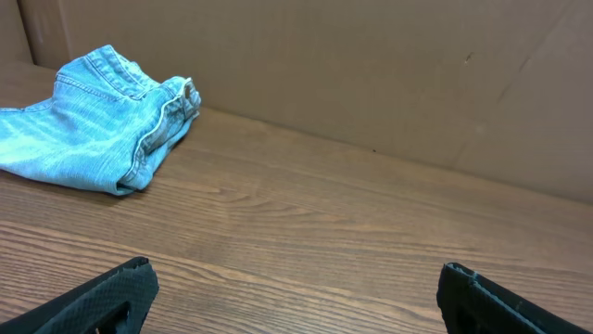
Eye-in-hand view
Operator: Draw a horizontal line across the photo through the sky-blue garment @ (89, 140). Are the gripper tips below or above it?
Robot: Below.
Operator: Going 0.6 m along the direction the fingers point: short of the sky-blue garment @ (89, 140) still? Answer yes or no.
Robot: No.
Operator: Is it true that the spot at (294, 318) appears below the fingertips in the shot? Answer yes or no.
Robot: Yes.
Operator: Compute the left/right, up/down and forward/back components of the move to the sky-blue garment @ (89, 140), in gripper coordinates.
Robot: Left by 25.7 cm, down by 6.0 cm, forward by 27.3 cm.
